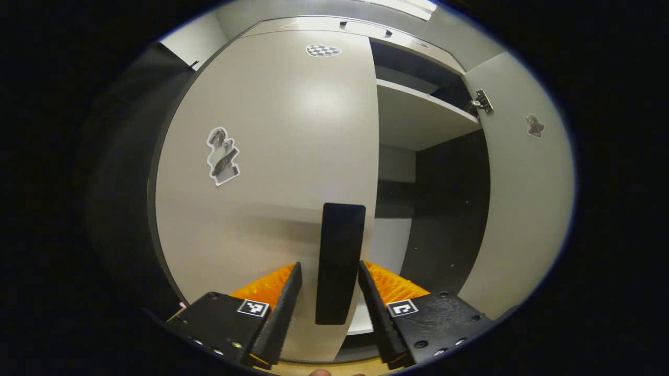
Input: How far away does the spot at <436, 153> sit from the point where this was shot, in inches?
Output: Around 14.8 in.
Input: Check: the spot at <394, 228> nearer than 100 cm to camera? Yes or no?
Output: Yes.
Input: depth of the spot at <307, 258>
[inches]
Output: Around 5.4 in.
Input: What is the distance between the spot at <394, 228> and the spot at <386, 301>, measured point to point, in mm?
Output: Around 442 mm.
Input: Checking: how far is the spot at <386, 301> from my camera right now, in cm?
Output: Around 7.3 cm.
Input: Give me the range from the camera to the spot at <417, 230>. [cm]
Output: Around 44.4 cm.
